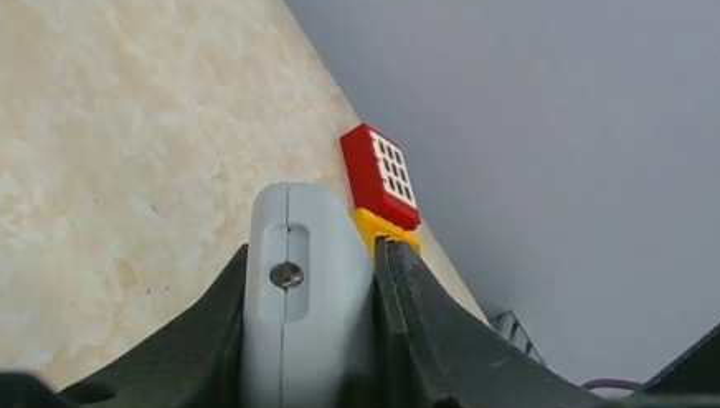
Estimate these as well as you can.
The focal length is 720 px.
**Straight-line distance, the spot at [298, 369] to the spot at [66, 319], in centimeters? Answer in a sentence.**
Going straight from the spot at [298, 369] to the spot at [66, 319] covers 29.4cm.

**Is the spot at [298, 369] less than 7.2cm out from the lens? Write 1 for yes and 0 for no.**
0

**What distance is the spot at [47, 28] from the camera at, in centimeters? Answer in a sentence.**
From the viewpoint of this photo, the spot at [47, 28] is 44.1cm away.

**Along the viewing direction, how far away is the spot at [425, 99], in centimeters? Answer in a sentence.**
In camera coordinates, the spot at [425, 99] has a depth of 81.2cm.

**Tell me the distance between the spot at [86, 324] and the spot at [131, 240]. (in centimeters) Answer in a sentence.**
distance from the spot at [86, 324] to the spot at [131, 240] is roughly 6.8cm

**Depth estimate for the spot at [88, 128], please. (in centimeters) Answer in a sentence.**
The photo places the spot at [88, 128] at a depth of 43.2cm.

**Between the spot at [131, 240] and the spot at [66, 319], which is further from where the shot was taken? Answer in a sentence.**
Measured from the camera, the farther of the spot at [66, 319] and the spot at [131, 240] is the spot at [131, 240].

**How much distance separates the camera from the spot at [86, 324], in centimeters? Answer in a sentence.**
In camera coordinates, the spot at [86, 324] has a depth of 36.5cm.

